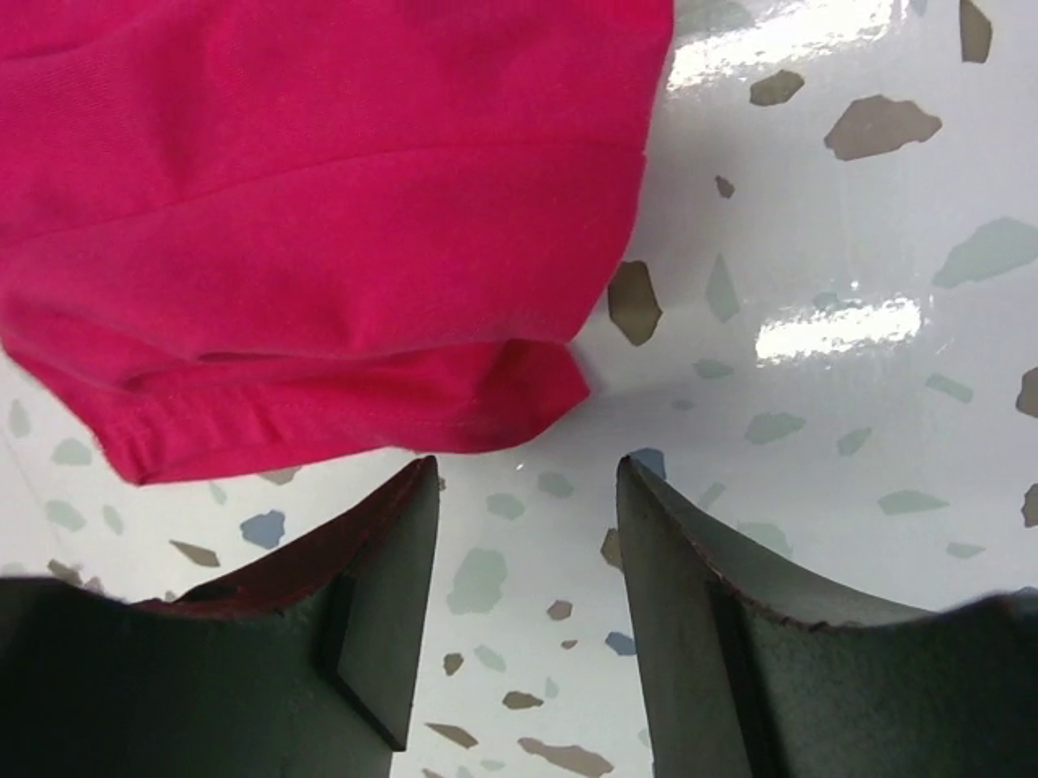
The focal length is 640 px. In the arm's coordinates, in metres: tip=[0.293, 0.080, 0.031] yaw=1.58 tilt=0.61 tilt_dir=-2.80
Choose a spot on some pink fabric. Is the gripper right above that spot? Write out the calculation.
Pink fabric: at (308, 230)
Going straight down, the gripper lands at: (546, 441)
Offset right in the picture ≈ -0.040 m
Offset up in the picture ≈ 0.055 m
Picture right, in the arm's axes = (cos(yaw), sin(yaw)) = (cos(1.58), sin(1.58)) = (-0.009, 1.000)
Picture up, in the arm's axes = (-sin(yaw), cos(yaw)) = (-1.000, -0.009)
Move = offset right × picture right + offset up × picture up = -0.040 × (-0.009, 1.000) + 0.055 × (-1.000, -0.009) = (-0.055, -0.040) m
New position = tip + move = (0.293, 0.080) + (-0.055, -0.040) = (0.238, 0.040) m
Length of the move = √((-0.055)² + (-0.040)²) = 0.068 m
Lined up (within 0.02 m)? 0.068 ≥ 0.02, so no
